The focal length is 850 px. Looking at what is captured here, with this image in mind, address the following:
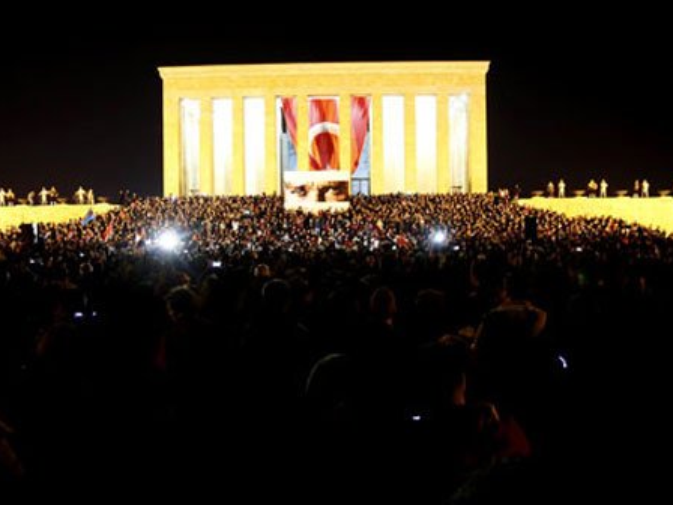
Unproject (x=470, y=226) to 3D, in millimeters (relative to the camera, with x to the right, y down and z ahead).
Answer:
(5012, -981, 31768)

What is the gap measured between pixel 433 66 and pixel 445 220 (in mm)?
26583

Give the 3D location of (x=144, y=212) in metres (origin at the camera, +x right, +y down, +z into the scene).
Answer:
(-8.85, -1.84, 39.31)

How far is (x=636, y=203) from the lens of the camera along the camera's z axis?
4446cm

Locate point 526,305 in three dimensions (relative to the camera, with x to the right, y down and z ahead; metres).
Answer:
(1.16, 0.32, 5.20)

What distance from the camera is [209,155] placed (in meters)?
59.9

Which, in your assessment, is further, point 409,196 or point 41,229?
point 409,196

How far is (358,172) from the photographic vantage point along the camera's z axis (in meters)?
63.5

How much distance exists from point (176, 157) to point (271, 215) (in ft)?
82.6

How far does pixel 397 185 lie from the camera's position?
6370cm

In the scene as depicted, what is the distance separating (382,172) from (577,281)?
50.3m

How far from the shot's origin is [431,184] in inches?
2478

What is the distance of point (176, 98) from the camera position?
59242 millimetres

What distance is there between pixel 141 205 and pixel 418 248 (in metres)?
26.6

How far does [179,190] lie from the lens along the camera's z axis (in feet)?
197

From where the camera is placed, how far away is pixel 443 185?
2377 inches

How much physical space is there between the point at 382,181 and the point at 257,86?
35.6 ft

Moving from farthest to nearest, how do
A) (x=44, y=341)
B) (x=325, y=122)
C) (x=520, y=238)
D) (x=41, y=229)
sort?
1. (x=325, y=122)
2. (x=41, y=229)
3. (x=520, y=238)
4. (x=44, y=341)

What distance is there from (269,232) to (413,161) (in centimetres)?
3018

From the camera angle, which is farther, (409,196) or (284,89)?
(284,89)

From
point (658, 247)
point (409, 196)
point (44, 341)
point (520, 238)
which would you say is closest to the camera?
point (44, 341)

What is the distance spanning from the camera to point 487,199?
4350 centimetres

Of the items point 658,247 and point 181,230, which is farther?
point 181,230
